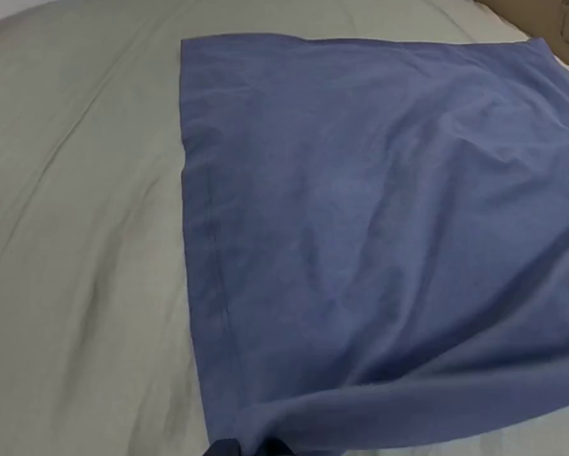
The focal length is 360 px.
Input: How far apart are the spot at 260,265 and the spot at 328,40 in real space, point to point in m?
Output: approximately 0.369 metres
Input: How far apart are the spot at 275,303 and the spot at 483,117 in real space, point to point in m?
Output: approximately 0.302 metres
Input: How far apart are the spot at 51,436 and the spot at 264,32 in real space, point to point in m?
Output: approximately 0.496 metres
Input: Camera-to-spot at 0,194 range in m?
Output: approximately 0.236 metres
